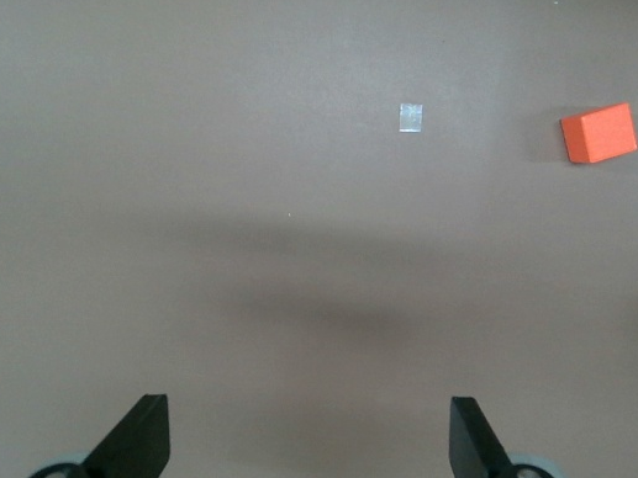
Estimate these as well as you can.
The actual distance between the spot at pixel (563, 271) and the spot at pixel (612, 171) is close to 12cm.
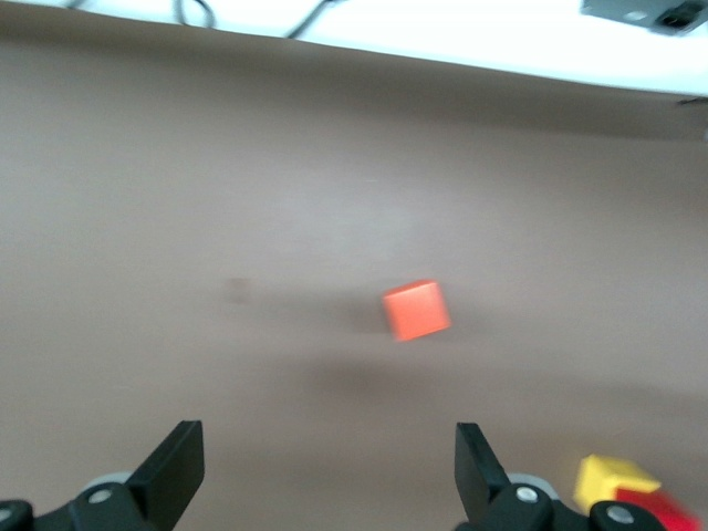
The actual distance between the spot at pixel (347, 37) and the spot at pixel (138, 197) is close to 29cm.
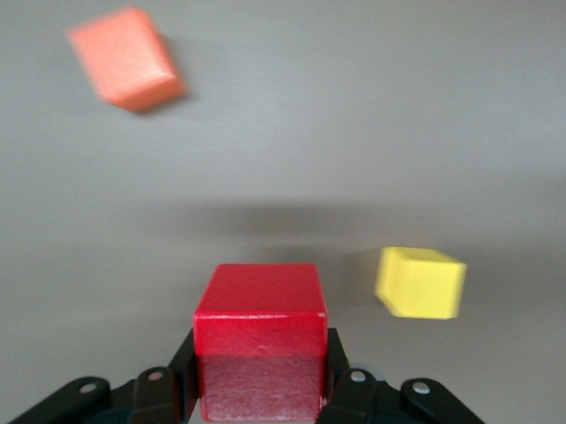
The actual distance between the spot at pixel (11, 263) and the spot at pixel (497, 18) is close to 46cm.
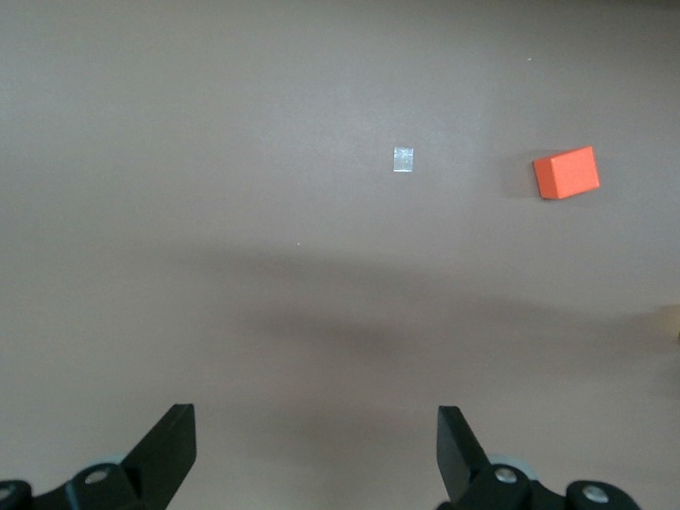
The actual distance between the spot at pixel (453, 75) and the spot at pixel (205, 451) is close to 61cm.
